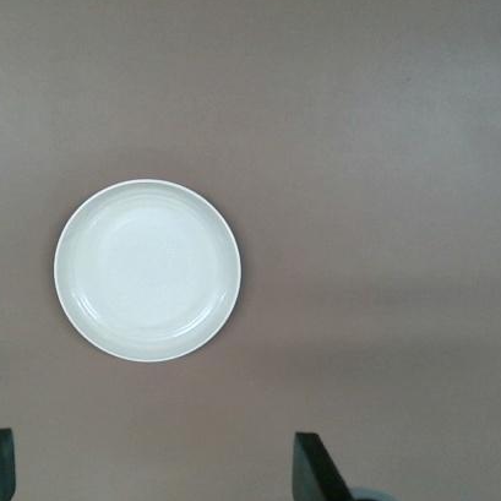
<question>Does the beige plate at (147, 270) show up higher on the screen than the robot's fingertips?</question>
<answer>yes</answer>
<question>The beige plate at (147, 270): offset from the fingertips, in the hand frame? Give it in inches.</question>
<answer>left 1.2 in / up 0.7 in / forward 14.4 in</answer>
